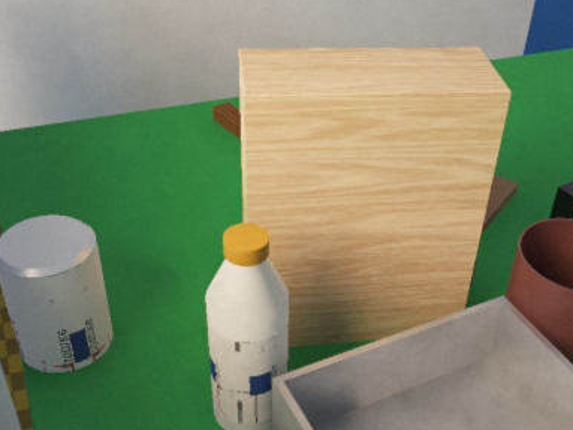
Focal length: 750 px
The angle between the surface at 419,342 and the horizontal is 90 degrees.
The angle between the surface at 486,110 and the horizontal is 90 degrees.
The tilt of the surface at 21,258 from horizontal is 0 degrees.
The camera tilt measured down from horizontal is 36 degrees.
